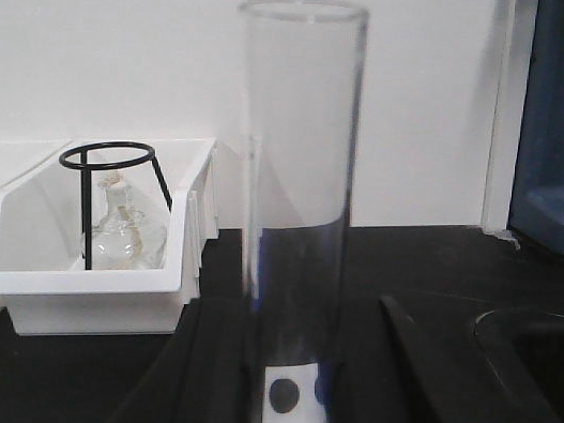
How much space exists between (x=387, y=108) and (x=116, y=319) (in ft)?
1.170

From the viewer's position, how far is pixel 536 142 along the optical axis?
0.565 metres

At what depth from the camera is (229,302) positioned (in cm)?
10.6

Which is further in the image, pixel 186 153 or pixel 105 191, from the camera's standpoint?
pixel 186 153

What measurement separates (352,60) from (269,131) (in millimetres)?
18

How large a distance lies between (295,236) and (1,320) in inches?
17.74

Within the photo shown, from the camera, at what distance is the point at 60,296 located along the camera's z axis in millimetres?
418

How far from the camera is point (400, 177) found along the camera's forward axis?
0.613m

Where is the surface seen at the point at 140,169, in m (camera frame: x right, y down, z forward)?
(-0.133, -0.039, 0.497)

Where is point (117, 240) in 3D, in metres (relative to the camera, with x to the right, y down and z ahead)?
(-0.148, 0.026, 0.477)

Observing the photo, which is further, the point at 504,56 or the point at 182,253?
the point at 504,56

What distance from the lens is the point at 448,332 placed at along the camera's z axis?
436 mm

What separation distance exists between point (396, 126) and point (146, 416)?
0.550 metres

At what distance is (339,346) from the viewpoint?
0.093m

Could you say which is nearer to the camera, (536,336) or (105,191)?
(536,336)

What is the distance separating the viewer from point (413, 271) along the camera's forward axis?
53.0cm

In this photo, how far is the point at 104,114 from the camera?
58.7 cm
